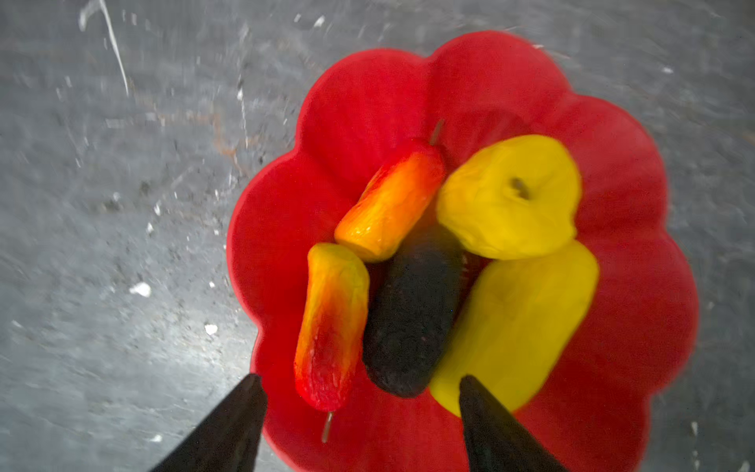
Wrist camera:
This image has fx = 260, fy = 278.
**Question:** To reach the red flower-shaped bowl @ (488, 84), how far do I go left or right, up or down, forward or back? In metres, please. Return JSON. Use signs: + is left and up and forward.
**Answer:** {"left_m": -0.080, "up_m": 0.091, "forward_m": 0.125}

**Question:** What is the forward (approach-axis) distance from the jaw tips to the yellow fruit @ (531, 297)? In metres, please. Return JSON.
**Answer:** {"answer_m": 0.049}

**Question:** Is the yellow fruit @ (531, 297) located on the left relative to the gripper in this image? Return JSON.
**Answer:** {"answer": false}

